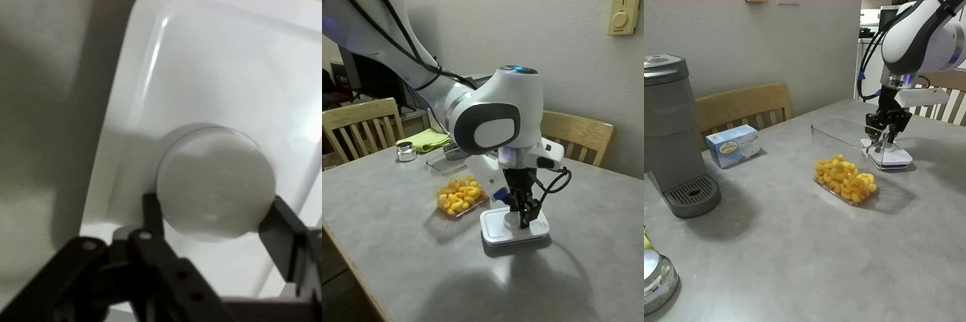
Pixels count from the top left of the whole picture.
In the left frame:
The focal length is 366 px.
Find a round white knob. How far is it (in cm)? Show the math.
Position in the image: (218, 178)
Endpoints: (199, 129), (231, 238)
Span in the image = √((231 - 199)² + (238 - 129)²) = 114 px
Real span ≈ 5.3 cm
Distance from the camera = focal length × real span / span in the image = 366 × 5.3 / 114 = 17.0 cm
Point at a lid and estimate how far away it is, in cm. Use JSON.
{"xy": [252, 80], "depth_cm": 16.3}
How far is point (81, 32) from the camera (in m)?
0.163
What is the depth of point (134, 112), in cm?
16.6
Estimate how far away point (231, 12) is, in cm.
15.2
